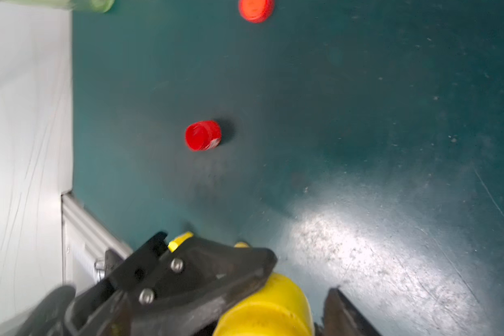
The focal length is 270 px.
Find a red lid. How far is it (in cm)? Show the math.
Pixel: (255, 2)
Edges: (239, 2), (273, 2)
Span in the image = 273 - 239 = 34 px
True span ~ 3.5 cm
Distance = focal length * true span / span in the image = 270 * 3.5 / 34 = 27.8 cm
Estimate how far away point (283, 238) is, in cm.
31.2
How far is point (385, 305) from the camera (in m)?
0.255
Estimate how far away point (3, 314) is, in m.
0.652
